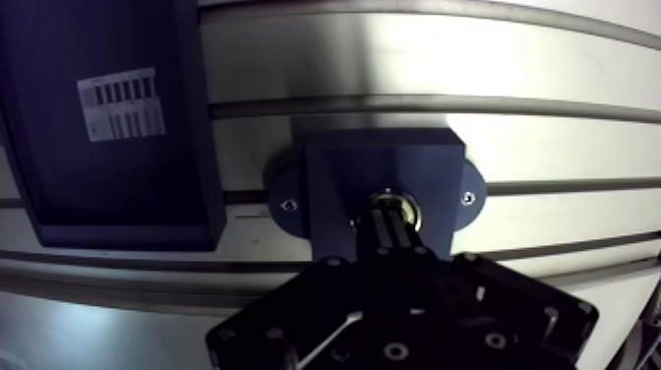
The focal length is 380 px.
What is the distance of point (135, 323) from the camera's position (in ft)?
0.810

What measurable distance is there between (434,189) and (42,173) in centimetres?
23.0

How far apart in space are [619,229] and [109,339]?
16.18 inches

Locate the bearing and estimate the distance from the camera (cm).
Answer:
(407, 205), 17.3 cm

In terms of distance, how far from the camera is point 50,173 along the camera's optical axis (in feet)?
0.636

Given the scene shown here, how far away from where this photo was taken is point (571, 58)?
16.3 centimetres

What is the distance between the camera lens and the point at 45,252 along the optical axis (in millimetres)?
235

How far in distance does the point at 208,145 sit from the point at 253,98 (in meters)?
0.032

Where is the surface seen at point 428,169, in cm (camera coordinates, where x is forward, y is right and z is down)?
(17.0, 5.2, -0.9)

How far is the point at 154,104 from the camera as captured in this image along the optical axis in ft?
0.577

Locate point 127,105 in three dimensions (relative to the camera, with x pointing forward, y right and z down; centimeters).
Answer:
(17.6, -9.8, -4.3)

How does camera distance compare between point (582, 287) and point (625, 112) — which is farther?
point (582, 287)

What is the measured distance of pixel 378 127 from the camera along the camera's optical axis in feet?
0.605

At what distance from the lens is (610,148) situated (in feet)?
0.612

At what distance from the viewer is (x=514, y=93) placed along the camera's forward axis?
17.5cm

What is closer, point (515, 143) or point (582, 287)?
point (515, 143)

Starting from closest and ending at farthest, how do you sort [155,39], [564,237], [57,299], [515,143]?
[155,39], [515,143], [564,237], [57,299]

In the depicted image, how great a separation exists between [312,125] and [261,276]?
10.4 centimetres
